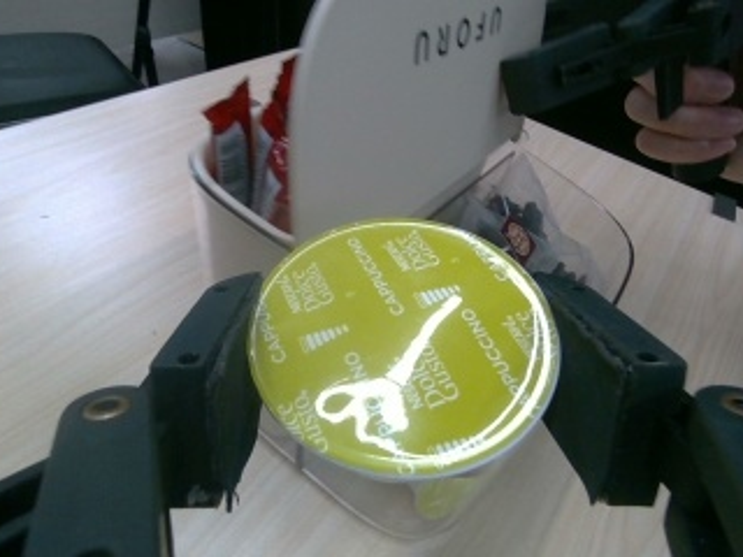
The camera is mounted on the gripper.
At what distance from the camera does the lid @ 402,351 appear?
Around 3.2 in.
